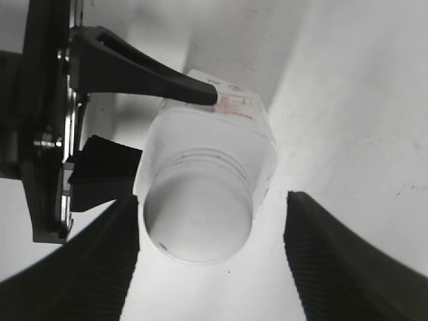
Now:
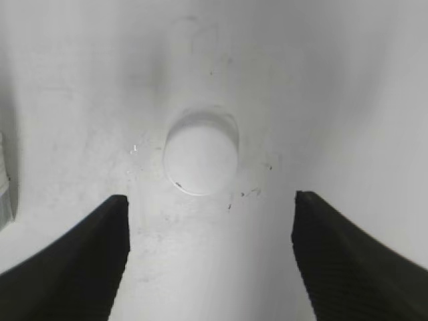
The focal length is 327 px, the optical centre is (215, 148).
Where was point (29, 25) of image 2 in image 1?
[327, 24]
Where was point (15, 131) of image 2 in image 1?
[273, 95]
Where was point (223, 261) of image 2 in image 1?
[370, 233]
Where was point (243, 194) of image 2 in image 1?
[412, 187]
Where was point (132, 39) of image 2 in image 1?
[394, 55]
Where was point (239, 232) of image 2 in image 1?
[394, 215]
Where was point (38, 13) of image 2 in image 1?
[339, 18]
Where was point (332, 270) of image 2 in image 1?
on the gripper
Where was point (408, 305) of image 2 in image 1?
on the gripper
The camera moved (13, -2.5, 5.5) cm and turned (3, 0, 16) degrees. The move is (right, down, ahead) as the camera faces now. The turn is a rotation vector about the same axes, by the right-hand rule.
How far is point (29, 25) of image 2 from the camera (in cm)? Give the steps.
Same point in image 1: (327, 24)
Lens distortion: small
Corrected for the turn = (327, 24) rotated by (-3, 0, -16) degrees = (289, 18)
Parallax in x = 289 - 29 = 260 px
Pixels from centre = 289 - 215 = 74 px
Depth = (focal length * move right - pixels from centre * move ahead) / parallax = (327 * 13 - 74 * 5.5) / 260 = (4251 - 407) / 260 = 3844 / 260 = 14.8 cm
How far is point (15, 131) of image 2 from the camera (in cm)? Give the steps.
Same point in image 1: (273, 95)
Lens distortion: small
Corrected for the turn = (273, 95) rotated by (-3, 0, -16) degrees = (258, 98)
Parallax in x = 258 - 15 = 243 px
Pixels from centre = 258 - 215 = 43 px
Depth = (focal length * move right - pixels from centre * move ahead) / parallax = (327 * 13 - 43 * 5.5) / 243 = (4251 - 236.5) / 243 = 4014.5 / 243 = 16.5 cm
